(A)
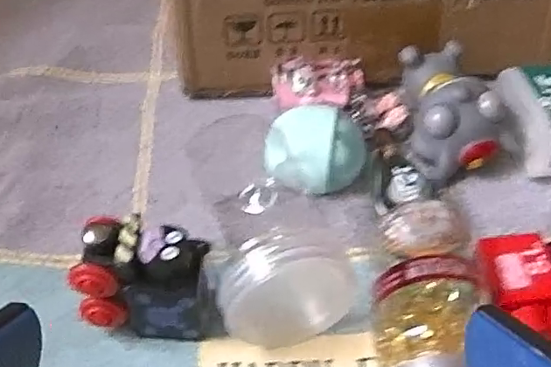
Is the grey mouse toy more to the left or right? right
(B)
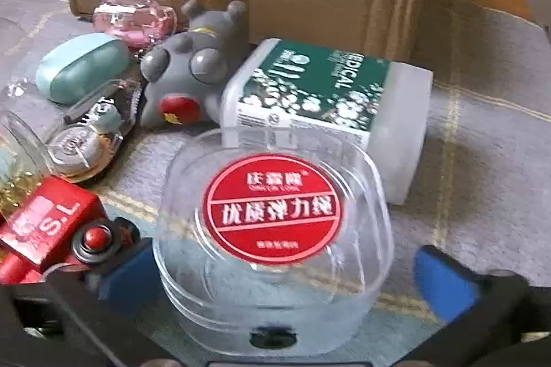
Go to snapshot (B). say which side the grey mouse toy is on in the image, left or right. left
